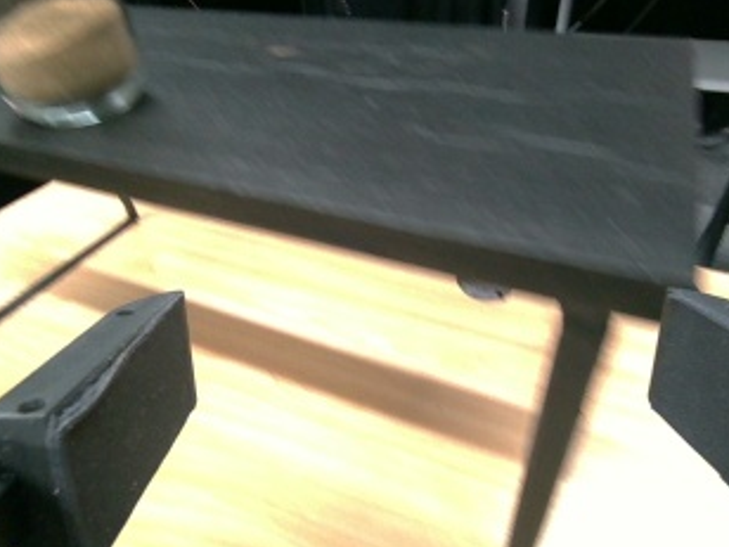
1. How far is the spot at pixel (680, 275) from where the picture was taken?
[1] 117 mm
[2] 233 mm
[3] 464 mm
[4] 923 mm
[1] 117 mm
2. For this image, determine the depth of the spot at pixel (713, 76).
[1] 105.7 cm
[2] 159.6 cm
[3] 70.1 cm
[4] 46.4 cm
[2] 159.6 cm
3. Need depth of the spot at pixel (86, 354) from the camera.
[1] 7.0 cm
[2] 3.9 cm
[1] 7.0 cm
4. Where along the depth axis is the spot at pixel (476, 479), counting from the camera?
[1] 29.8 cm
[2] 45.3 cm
[1] 29.8 cm
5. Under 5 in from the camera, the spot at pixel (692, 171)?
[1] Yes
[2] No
[2] No
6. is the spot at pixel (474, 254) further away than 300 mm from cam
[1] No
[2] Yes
[1] No
